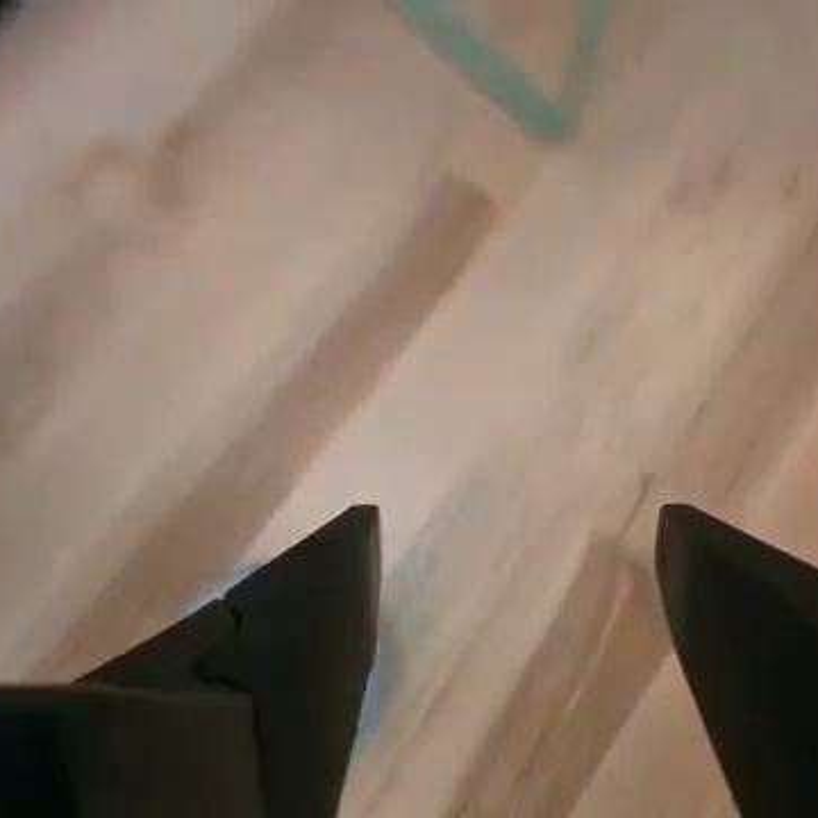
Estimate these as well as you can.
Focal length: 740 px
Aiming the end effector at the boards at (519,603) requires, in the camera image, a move down.
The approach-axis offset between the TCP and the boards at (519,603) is 10.2 centimeters.
